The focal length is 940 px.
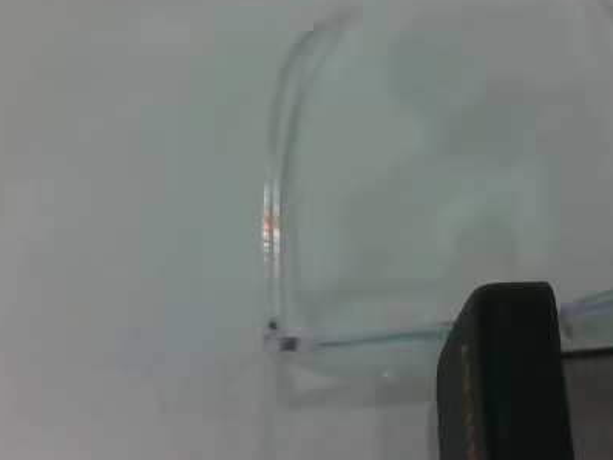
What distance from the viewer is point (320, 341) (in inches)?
12.07

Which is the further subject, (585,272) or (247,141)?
(247,141)

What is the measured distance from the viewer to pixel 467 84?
1.048 feet

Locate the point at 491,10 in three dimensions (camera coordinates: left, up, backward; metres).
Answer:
(-0.064, 0.077, -0.327)

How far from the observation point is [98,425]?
1.076 feet

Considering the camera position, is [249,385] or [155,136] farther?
[155,136]

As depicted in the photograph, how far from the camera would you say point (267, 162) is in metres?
0.341

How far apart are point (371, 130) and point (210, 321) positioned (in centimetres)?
8.7

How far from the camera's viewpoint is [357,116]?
333 millimetres

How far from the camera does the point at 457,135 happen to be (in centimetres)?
31.4

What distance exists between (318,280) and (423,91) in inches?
2.96

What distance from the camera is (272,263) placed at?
1.063 feet

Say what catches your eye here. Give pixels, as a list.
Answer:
- raised black lid (507, 437)

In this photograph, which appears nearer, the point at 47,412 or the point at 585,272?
the point at 585,272

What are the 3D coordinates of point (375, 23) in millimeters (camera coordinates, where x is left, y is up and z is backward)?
(-26, 76, -344)

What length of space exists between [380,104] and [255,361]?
0.100 metres

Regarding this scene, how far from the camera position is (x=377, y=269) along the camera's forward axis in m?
0.308

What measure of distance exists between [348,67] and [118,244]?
0.109 meters
